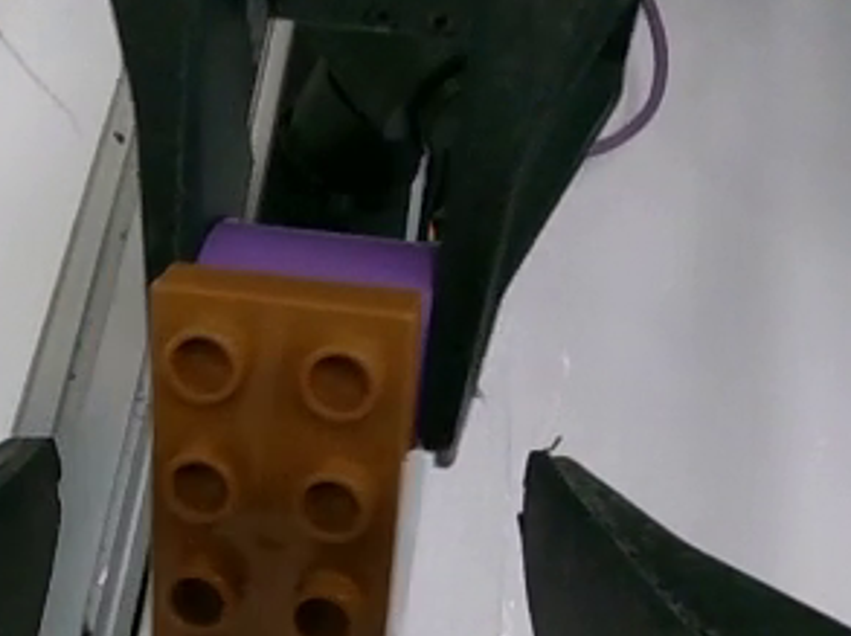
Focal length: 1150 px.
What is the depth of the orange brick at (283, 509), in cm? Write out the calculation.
Real size ~ 3.0 cm
Edge pixels: (154, 502), (395, 516)
Size in the image = sqrt((395 - 154)**2 + (516 - 502)**2) = 241 px
Depth = focal length * real size / size in the image = 1150 * 3.0 / 241 = 14.3 cm
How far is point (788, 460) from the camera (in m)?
0.571
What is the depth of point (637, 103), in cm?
63.6
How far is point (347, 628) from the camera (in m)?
0.145
